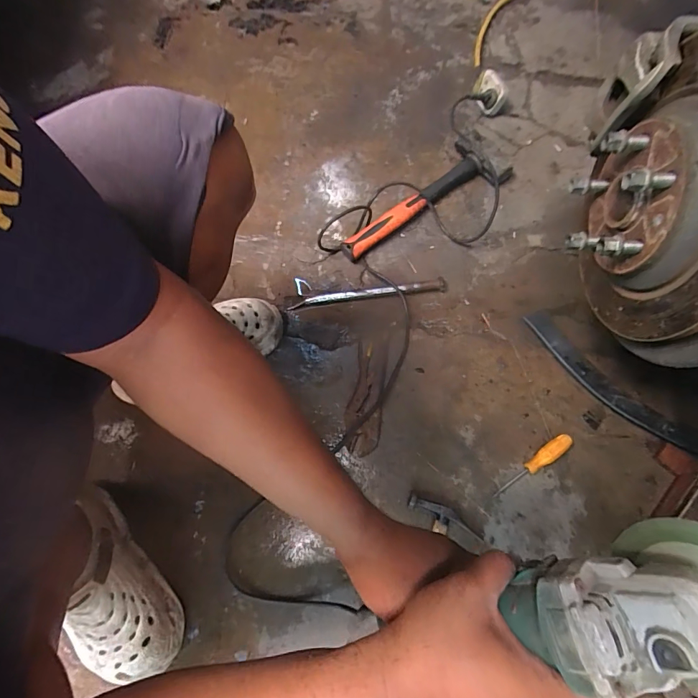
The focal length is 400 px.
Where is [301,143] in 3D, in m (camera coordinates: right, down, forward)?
(-0.100, -0.435, 0.853)

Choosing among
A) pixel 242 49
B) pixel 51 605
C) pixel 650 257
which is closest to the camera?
pixel 650 257

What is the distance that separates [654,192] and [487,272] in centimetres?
40.5

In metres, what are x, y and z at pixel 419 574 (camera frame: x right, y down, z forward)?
(0.058, 0.184, 0.324)

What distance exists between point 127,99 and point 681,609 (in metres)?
0.48

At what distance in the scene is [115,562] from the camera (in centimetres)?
55.9

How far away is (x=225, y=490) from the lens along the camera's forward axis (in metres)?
0.65

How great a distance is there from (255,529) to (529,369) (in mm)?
540

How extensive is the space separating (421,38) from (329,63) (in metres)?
0.25

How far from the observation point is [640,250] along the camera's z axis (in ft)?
1.35

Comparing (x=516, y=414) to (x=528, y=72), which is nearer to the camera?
(x=516, y=414)

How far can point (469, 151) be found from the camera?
0.83 metres

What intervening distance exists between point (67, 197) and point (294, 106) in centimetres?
82.1

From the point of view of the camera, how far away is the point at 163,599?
1.915 ft

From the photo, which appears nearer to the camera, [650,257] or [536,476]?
[650,257]

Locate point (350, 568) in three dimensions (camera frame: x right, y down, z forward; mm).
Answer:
(1, 182, 330)

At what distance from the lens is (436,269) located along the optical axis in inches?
31.38

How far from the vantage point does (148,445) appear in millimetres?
682

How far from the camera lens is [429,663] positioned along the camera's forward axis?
0.25m

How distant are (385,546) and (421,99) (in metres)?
0.97

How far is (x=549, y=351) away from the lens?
2.371 ft

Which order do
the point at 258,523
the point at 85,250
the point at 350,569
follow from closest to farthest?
1. the point at 85,250
2. the point at 350,569
3. the point at 258,523

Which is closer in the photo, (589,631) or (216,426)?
(589,631)
